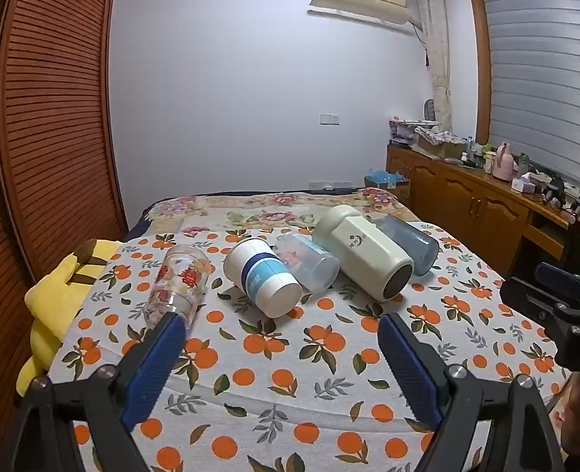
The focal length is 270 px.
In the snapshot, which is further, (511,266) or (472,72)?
(472,72)

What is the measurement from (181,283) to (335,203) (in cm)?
124.4

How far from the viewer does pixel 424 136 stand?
1721 mm

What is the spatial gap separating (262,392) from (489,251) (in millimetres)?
1600

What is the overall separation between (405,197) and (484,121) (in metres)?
0.950

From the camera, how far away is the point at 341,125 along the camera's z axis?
7.132ft

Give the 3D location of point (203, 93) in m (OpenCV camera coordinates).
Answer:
(-0.678, -1.139, 1.833)

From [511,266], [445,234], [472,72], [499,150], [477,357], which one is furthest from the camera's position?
[472,72]

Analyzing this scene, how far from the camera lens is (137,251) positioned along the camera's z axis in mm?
421

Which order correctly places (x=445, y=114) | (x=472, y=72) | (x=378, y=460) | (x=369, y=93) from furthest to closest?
(x=369, y=93), (x=445, y=114), (x=472, y=72), (x=378, y=460)

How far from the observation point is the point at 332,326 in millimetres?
291

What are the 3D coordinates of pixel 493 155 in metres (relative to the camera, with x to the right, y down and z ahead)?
(1.355, -0.542, 1.338)

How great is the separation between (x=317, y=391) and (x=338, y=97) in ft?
7.562

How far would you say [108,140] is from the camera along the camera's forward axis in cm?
99.6

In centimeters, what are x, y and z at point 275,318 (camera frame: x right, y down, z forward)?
(-1.6, 9.7, 30.1)

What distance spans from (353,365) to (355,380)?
1.9 cm

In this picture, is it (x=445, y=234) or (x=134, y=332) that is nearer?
(x=134, y=332)

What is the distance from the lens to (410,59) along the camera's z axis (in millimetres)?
1956

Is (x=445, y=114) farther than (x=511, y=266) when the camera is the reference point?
Yes

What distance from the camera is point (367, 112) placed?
84.84 inches

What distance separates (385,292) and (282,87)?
6.819 feet

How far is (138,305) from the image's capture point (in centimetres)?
30.2

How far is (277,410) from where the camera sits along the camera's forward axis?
19.4cm
